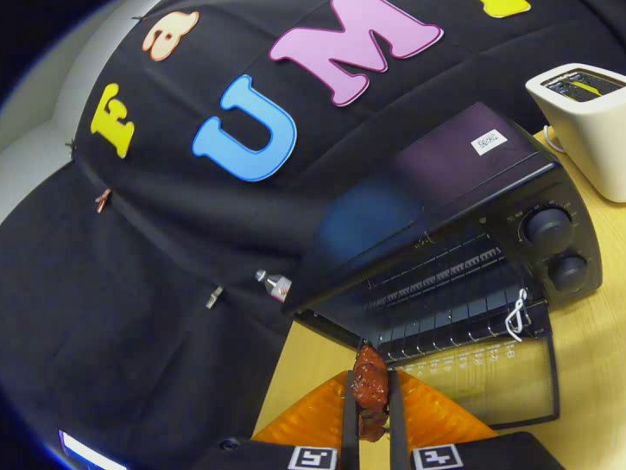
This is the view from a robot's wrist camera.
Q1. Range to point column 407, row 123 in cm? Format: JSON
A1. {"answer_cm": 61.4}

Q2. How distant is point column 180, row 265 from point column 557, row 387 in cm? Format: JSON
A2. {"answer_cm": 126.7}

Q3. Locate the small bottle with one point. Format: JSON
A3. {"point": [275, 284]}

